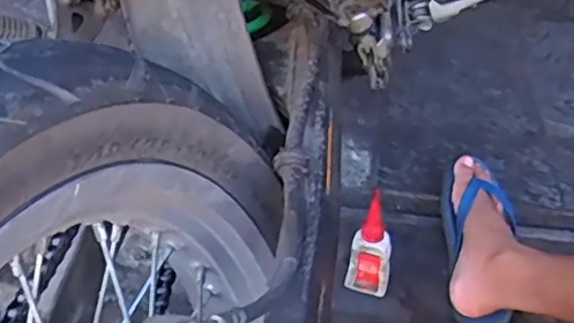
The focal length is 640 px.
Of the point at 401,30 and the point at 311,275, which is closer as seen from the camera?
the point at 311,275

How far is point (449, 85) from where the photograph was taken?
122.4 cm

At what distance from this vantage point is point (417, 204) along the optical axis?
999 mm

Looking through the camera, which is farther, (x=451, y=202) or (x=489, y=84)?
(x=489, y=84)

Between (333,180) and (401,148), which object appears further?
(401,148)

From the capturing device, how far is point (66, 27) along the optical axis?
1.939 ft

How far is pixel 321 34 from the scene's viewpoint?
0.584 m

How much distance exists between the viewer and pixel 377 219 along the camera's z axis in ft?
2.659

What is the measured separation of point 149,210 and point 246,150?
89 millimetres

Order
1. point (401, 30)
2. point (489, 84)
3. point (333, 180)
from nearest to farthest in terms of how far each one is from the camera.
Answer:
point (333, 180) → point (401, 30) → point (489, 84)

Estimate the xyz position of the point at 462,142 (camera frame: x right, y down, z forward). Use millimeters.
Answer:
(299, -32, 1086)

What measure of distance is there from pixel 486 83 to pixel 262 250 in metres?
0.828

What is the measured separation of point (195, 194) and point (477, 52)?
3.325ft

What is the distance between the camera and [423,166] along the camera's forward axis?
104.3 centimetres

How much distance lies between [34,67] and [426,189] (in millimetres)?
777

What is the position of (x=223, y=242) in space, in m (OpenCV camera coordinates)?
(-0.050, 0.064, 0.515)

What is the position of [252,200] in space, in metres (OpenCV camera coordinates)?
(-0.027, 0.031, 0.516)

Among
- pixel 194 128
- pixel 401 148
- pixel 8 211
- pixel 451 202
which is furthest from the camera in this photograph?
pixel 401 148

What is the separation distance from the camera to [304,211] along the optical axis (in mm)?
470

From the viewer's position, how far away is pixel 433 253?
945 millimetres

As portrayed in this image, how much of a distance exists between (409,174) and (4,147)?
81.5 centimetres

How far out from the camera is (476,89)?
121.1 centimetres

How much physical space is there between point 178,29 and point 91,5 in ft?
0.360
